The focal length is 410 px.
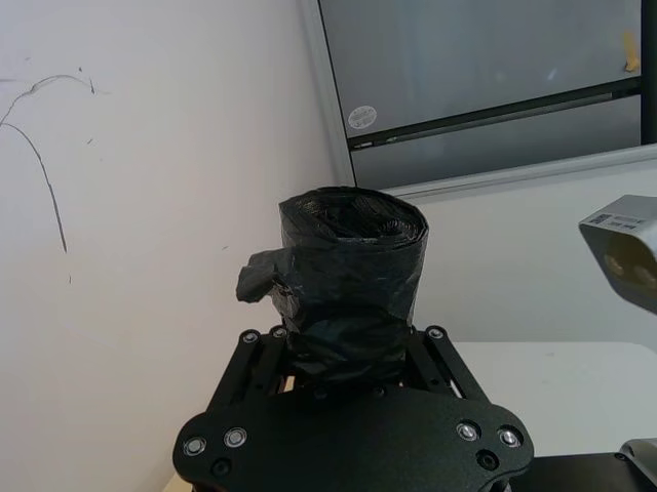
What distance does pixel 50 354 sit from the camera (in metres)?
0.310

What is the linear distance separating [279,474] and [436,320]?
78.0 centimetres

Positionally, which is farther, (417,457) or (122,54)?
(122,54)

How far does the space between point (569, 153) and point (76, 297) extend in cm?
101.3

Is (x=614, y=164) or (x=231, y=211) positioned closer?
(x=231, y=211)

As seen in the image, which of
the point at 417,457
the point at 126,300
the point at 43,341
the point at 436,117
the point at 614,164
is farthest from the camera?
the point at 436,117

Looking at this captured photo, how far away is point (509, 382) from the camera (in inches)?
22.63

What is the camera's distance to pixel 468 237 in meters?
0.780

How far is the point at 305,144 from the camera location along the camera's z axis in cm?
82.6

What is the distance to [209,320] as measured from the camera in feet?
1.639

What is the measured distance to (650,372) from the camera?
1.850 ft

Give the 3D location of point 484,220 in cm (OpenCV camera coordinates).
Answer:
(29.7, -5.1, 76.4)

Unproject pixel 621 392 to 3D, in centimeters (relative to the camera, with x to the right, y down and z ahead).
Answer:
(39.1, 19.2, 53.1)

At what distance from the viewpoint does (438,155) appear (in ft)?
3.290

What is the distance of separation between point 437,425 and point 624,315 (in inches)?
32.66

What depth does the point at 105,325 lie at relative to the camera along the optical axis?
35.7 cm

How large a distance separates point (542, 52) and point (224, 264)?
824 mm

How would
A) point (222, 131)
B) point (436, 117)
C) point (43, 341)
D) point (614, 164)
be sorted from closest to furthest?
point (43, 341), point (222, 131), point (614, 164), point (436, 117)

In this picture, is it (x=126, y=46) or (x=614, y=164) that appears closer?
(x=126, y=46)

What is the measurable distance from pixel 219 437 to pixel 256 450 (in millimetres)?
12

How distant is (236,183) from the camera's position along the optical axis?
567 millimetres

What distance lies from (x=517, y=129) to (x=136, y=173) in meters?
0.863

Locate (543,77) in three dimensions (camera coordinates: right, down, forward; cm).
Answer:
(47.9, -37.8, 88.7)
